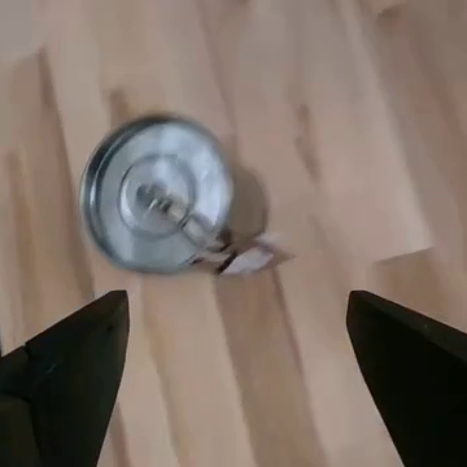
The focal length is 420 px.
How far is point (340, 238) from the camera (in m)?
0.256
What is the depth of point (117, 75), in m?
0.313
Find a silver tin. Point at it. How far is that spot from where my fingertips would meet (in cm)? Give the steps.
Where the fingertips would meet: pixel (246, 306), depth ≈ 10.9 cm
Silver tin: pixel (162, 200), depth ≈ 19.6 cm
Forward = object depth - fingertip depth = 19.6 - 10.9 = 8.7 cm
Right of the fingertips ≈ -3.1 cm
Down from the fingertips ≈ -3.5 cm
Distance = √(forward² + right² + down²) = √(8.7² + (-3.1)² + (-3.5)²) = 9.9 cm
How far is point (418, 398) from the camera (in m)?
0.077
